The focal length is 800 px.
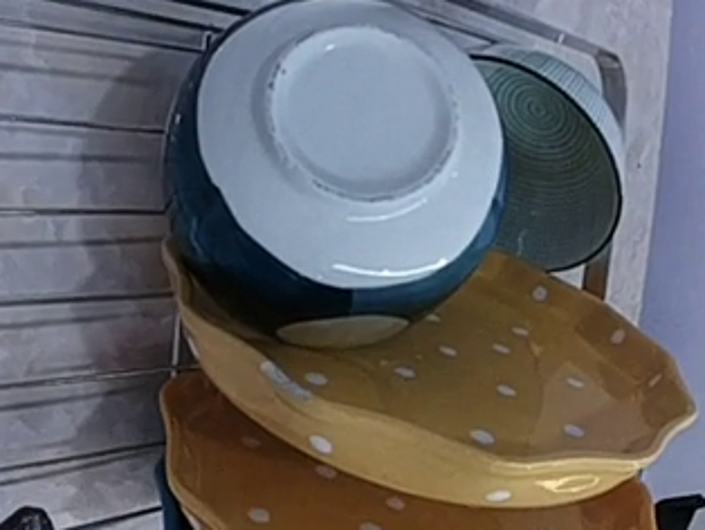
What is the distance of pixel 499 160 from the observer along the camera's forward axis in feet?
0.773

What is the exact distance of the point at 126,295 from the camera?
0.308 meters

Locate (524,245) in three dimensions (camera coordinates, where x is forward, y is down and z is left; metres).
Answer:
(0.364, -0.008, -0.080)

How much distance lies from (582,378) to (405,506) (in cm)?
8.2

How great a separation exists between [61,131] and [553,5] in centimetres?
37.7

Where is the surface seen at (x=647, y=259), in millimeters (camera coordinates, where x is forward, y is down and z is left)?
(817, -1, -317)

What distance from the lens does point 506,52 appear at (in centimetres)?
30.2

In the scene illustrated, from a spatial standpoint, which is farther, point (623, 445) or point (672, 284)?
point (672, 284)

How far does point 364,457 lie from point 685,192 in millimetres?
687

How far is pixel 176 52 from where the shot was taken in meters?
0.304

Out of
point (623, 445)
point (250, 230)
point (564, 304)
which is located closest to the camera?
point (250, 230)

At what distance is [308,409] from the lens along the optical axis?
20.1cm

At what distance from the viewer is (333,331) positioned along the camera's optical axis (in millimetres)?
235

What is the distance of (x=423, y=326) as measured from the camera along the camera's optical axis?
300mm

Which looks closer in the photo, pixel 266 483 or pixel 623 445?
pixel 623 445

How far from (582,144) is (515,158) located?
3.7cm

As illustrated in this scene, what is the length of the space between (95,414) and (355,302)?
14.4 cm

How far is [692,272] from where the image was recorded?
78.5 cm

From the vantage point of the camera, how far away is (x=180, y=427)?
0.885ft

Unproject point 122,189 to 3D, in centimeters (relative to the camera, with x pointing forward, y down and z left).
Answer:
(29.8, -2.8, 8.9)

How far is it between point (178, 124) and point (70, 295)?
99mm

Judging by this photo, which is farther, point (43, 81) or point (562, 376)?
point (562, 376)

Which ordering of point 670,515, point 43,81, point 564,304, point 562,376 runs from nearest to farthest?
point 43,81
point 562,376
point 564,304
point 670,515
